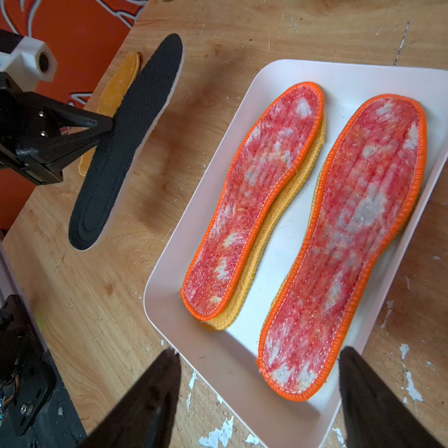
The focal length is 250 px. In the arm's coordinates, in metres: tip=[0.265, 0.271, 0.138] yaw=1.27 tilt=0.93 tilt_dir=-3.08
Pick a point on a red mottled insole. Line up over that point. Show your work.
Red mottled insole: pixel (368, 192)
Spot straight below the gripper: (319, 345)
Offset right in the picture ≈ 0.049 m
Offset up in the picture ≈ 0.105 m
Picture right, in the arm's axes = (cos(yaw), sin(yaw)) = (cos(1.27), sin(1.27)) = (0.296, 0.955)
Picture up, in the arm's axes = (-sin(yaw), cos(yaw)) = (-0.955, 0.296)
Move = offset right × picture right + offset up × picture up = 0.049 × (0.296, 0.955) + 0.105 × (-0.955, 0.296) = (-0.086, 0.078) m
Goal = tip + move = (0.265, 0.271) + (-0.086, 0.078) = (0.179, 0.349) m
Length of the move = √((-0.086)² + 0.078²) = 0.116 m
Lined up before the move (within 0.02 m)? 0.116 ≥ 0.02, so no
